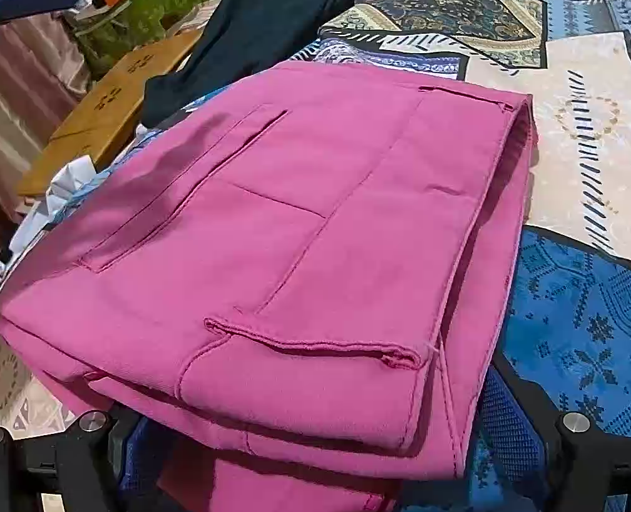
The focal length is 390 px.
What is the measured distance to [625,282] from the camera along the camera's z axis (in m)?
0.13

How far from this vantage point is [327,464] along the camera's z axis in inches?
3.09

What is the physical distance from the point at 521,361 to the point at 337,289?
0.269 ft

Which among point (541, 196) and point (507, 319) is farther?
point (541, 196)

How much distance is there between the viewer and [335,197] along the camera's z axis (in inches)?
4.97

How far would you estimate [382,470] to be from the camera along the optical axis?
7.6 centimetres

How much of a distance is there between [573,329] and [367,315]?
0.325 ft

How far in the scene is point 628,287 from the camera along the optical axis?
131 mm

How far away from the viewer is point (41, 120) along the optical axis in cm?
134.0

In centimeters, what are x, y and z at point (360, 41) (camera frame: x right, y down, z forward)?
(4.1, -20.6, 33.0)

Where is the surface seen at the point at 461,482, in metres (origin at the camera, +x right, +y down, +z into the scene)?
(0.044, 0.070, 0.098)

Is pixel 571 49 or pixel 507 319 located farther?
pixel 571 49

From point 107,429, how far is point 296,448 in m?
0.04

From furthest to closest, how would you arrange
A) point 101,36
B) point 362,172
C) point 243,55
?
point 101,36 → point 243,55 → point 362,172

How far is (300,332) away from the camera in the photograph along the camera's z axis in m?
0.09

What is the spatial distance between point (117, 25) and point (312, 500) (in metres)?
1.81

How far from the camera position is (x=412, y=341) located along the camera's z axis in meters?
0.08

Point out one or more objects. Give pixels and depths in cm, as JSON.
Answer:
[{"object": "patchwork bedspread", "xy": [625, 343], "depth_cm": 11.6}]
